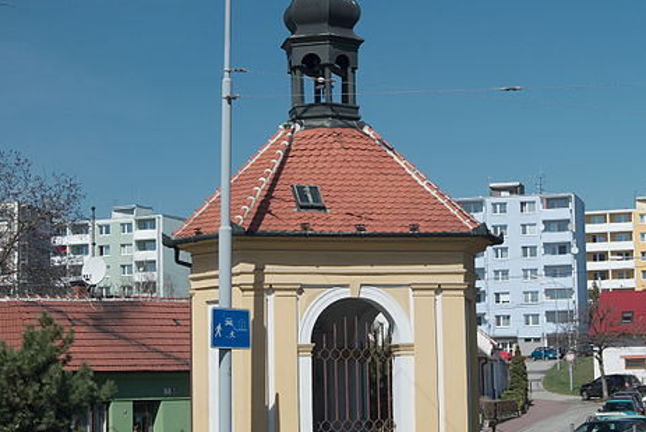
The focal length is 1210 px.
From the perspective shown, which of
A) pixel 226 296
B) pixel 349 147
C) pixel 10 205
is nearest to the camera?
pixel 226 296

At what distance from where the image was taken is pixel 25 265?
48.4m

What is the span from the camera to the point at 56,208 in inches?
1947

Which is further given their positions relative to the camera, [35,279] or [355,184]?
[35,279]

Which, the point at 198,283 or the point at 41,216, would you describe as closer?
the point at 198,283

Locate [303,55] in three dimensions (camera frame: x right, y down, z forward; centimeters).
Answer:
(-39, -321, 2404)

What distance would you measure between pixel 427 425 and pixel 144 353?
11.9 metres

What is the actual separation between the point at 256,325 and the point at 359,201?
3095mm

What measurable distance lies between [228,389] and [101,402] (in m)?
7.85

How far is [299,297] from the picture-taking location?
21392mm

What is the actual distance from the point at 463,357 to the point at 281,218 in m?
4.12

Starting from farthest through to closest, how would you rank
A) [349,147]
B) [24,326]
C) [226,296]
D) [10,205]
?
[10,205] → [24,326] → [349,147] → [226,296]

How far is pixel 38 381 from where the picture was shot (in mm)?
25699

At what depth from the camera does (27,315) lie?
32.6m

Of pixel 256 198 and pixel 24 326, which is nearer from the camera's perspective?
pixel 256 198

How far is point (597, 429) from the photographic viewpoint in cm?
3403

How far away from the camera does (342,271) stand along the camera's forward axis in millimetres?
21638

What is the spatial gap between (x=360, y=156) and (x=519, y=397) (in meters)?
44.4

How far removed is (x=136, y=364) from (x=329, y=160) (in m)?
10.4

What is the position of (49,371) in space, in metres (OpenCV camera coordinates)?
(-5.78, 3.29, 25.65)

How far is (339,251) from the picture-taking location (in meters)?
21.6

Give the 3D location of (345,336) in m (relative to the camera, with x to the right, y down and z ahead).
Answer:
(0.41, 2.22, 22.43)

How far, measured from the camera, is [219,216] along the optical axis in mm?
22176
